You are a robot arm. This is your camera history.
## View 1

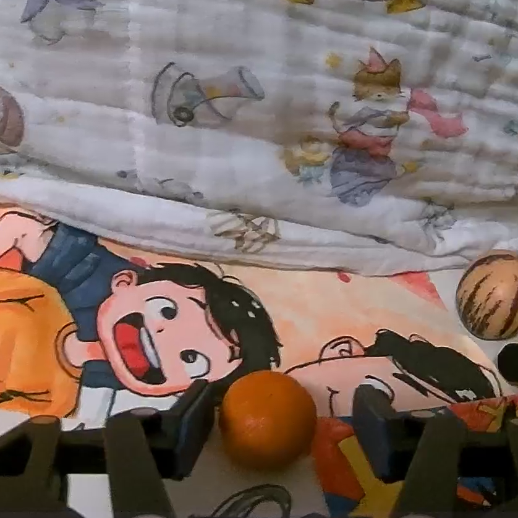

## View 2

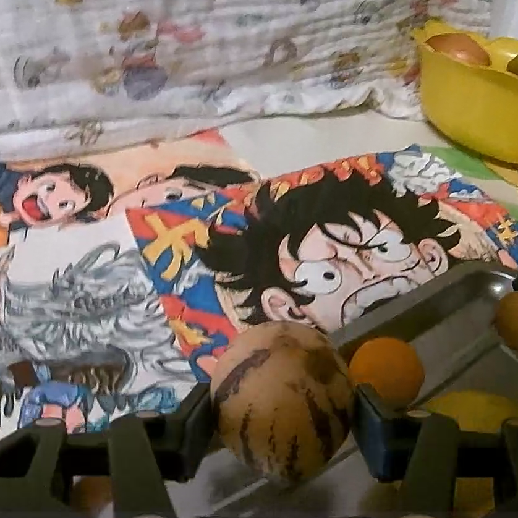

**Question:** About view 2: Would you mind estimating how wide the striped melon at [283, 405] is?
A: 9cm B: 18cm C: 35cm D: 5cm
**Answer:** D

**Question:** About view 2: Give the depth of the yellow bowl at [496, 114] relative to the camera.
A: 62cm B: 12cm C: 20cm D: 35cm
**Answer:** D

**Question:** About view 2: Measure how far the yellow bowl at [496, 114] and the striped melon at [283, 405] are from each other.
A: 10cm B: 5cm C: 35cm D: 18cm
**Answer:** C

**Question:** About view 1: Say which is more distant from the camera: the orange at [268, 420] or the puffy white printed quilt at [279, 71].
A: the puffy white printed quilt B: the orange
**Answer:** A

